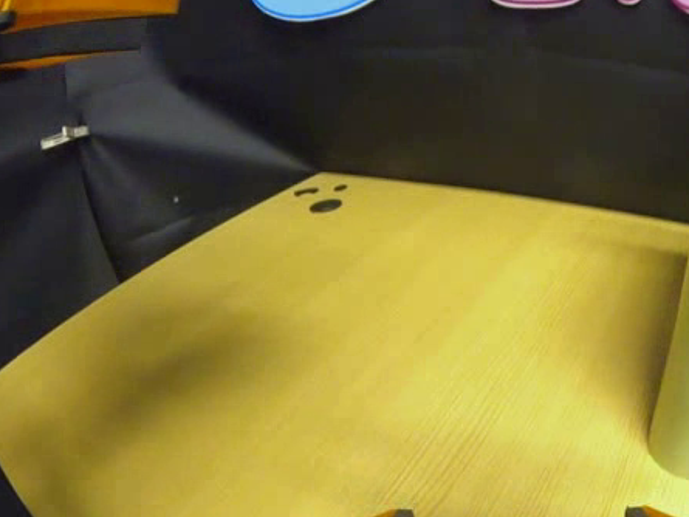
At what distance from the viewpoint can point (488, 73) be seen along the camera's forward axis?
582 mm

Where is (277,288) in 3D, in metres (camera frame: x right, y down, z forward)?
(-0.080, 0.038, 0.587)

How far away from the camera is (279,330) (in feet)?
1.665

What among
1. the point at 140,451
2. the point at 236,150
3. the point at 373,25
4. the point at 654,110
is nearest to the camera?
the point at 140,451

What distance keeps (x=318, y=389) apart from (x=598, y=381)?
0.233 m

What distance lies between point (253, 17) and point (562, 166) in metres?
0.558

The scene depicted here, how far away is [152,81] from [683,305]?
3.304 ft

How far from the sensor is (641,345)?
14.46 inches

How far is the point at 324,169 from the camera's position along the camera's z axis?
91.8cm

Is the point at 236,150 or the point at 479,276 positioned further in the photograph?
the point at 236,150

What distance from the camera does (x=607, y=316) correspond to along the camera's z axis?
415mm

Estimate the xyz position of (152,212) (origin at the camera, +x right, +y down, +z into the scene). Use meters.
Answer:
(-0.418, -0.116, 1.011)

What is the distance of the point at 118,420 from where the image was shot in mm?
425

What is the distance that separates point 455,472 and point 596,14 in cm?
52.9

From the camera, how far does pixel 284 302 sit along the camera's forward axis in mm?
556

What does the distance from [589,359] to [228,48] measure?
0.791 metres

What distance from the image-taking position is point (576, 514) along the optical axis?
244 millimetres

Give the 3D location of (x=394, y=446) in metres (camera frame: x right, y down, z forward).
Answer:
(0.030, 0.152, 0.336)

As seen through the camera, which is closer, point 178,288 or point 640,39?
point 640,39

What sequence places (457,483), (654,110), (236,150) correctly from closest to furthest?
(457,483) → (654,110) → (236,150)

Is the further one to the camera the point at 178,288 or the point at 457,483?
the point at 178,288

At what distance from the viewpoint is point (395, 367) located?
0.416 m

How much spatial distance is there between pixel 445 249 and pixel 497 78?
0.260 meters
